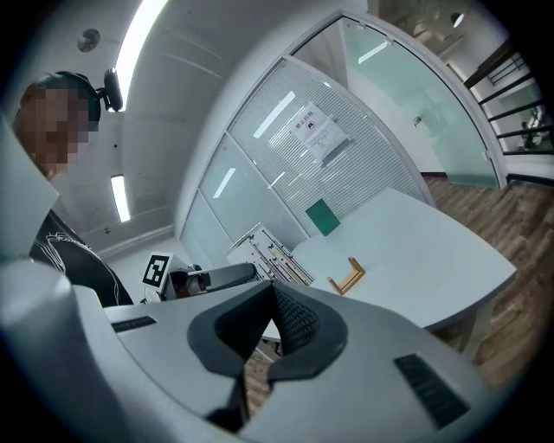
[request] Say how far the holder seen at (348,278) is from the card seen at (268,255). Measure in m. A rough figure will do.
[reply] Straight line: 0.3 m.
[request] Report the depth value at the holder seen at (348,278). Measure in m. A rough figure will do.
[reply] About 0.4 m from the camera.
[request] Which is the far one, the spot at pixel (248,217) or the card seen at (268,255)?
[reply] The spot at pixel (248,217), by depth.
